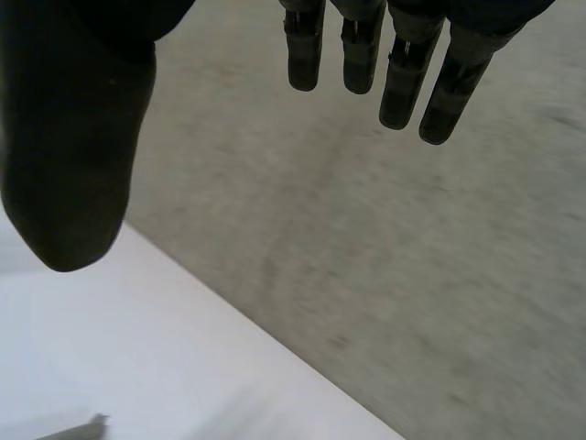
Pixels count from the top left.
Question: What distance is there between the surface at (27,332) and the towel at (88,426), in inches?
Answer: Around 5.5in.

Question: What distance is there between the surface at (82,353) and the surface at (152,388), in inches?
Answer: Around 3.6in.

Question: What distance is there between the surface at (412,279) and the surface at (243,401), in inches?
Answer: Around 12.9in.

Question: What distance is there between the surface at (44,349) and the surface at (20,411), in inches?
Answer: Around 3.2in.

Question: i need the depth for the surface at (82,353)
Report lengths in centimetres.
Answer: Around 42.1cm.

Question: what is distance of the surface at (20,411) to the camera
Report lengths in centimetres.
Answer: Around 32.7cm.

